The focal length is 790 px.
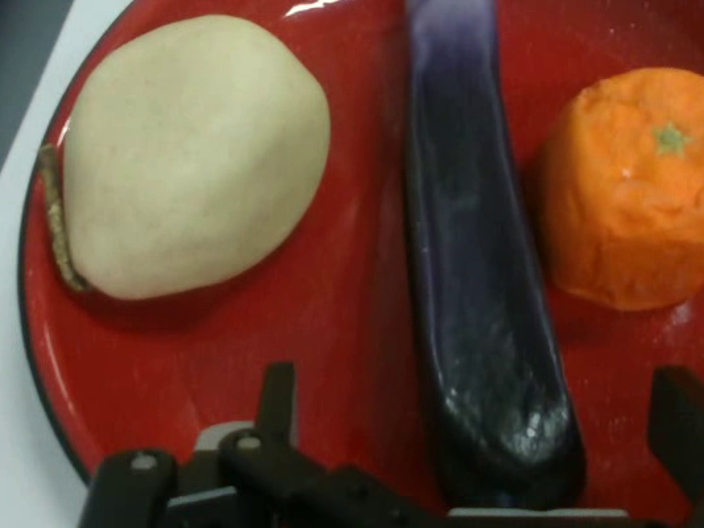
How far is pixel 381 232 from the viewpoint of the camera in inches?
10.34

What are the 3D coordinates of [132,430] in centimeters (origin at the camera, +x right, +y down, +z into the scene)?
(-6.3, 4.8, 23.1)

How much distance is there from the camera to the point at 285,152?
22.3cm

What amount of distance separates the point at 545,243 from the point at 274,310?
0.09 metres

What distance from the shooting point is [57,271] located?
23.6 centimetres

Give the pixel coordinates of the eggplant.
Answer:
[480,284]

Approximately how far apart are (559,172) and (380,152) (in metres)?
0.08

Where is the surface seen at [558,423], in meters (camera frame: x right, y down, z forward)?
(0.050, 0.039, 0.198)

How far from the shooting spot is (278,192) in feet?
0.74

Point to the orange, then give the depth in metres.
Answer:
[642, 188], 0.198 metres

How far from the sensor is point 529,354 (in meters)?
0.20

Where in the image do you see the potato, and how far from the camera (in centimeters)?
(185, 157), 21.0 centimeters

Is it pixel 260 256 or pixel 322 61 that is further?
pixel 322 61

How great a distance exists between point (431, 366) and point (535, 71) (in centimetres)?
12.0

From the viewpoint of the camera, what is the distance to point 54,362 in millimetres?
225

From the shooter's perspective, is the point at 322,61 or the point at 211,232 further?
the point at 322,61

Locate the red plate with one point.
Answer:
(363, 284)

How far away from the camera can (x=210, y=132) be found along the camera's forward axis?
0.21 metres

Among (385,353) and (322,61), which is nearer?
(385,353)

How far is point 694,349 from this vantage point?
0.23m

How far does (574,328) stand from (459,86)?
8.0 centimetres
